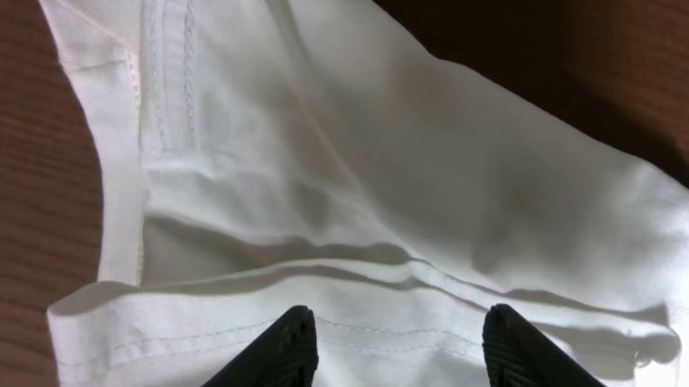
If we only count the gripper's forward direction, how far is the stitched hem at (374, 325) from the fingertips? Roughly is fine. Approx. 3 centimeters.
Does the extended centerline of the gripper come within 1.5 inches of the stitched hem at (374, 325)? Yep.
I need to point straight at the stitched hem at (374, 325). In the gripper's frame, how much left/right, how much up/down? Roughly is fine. Left: 1 centimeter; down: 3 centimeters.
